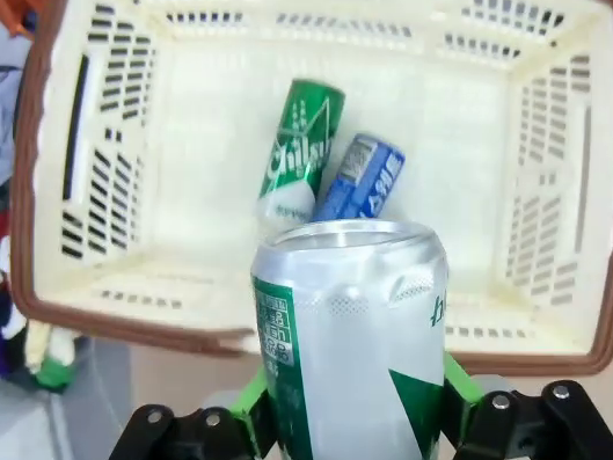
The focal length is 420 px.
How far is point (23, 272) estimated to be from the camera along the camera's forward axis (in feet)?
0.73

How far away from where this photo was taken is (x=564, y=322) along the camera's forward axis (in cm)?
25.4

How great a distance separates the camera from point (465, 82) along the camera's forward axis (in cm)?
39.1

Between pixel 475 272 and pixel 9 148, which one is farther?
pixel 9 148

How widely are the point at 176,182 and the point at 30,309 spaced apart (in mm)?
219

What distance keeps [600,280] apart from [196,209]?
0.36 metres

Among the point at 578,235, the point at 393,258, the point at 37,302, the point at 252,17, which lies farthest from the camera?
the point at 252,17

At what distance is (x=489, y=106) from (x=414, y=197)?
0.13 meters

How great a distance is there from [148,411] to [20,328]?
136.2 cm

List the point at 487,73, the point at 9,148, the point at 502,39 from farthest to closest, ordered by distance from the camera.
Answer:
the point at 9,148 → the point at 487,73 → the point at 502,39

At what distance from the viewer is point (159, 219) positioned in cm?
41.7

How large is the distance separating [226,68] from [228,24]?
52 millimetres

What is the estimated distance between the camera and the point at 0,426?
3.678 feet

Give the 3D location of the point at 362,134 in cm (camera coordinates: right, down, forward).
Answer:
(4.8, -8.4, 36.2)

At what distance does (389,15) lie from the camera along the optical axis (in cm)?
30.7

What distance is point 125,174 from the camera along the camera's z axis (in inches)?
13.81

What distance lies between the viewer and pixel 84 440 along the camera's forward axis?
1.42m

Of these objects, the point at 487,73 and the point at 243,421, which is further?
the point at 487,73

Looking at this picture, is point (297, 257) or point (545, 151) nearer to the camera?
point (297, 257)

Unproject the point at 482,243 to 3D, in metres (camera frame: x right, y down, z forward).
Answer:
(0.178, 0.013, 0.400)

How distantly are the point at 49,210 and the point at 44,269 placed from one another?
39 millimetres

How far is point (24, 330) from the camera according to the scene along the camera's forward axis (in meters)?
1.12

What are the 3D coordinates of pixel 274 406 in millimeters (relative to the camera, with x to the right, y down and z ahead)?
(-10, 50, 112)
